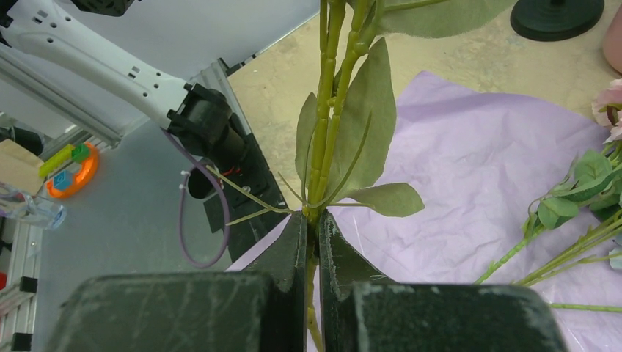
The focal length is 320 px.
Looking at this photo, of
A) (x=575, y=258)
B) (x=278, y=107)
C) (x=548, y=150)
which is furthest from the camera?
(x=278, y=107)

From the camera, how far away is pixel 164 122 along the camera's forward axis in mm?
427

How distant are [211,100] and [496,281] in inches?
16.47

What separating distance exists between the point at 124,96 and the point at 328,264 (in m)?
0.429

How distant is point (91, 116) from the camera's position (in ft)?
2.203

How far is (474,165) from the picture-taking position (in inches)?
15.67

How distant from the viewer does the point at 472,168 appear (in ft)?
1.304

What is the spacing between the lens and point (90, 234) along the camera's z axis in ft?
2.013

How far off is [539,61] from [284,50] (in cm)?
45.3

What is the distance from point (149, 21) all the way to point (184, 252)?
17.73 inches

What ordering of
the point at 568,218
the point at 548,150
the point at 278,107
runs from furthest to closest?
1. the point at 278,107
2. the point at 548,150
3. the point at 568,218

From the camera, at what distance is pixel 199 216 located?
530mm

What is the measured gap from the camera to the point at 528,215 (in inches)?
13.98

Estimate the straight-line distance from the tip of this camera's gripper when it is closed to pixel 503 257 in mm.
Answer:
276

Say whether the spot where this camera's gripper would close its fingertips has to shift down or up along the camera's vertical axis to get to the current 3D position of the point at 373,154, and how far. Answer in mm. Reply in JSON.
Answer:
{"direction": "up", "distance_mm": 37}

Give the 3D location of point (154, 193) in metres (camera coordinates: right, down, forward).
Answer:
(-0.307, 0.025, 0.598)

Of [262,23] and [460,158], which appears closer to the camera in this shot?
[460,158]

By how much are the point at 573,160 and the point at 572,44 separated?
0.190m

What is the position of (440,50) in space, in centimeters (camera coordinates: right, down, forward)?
(20.0, -21.1, 51.2)

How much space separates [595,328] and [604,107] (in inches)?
9.41

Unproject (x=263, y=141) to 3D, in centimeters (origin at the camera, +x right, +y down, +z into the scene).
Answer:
(-9.4, -6.8, 56.4)

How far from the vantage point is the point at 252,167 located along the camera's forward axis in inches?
20.95

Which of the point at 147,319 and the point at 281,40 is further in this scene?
the point at 281,40

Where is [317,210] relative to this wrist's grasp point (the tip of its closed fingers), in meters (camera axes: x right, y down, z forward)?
(0.002, -0.014, -0.014)

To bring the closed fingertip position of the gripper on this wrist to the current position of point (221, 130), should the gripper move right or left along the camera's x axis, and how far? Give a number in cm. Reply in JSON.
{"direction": "left", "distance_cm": 13.8}

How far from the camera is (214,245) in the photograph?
493 mm

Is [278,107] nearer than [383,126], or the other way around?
[383,126]
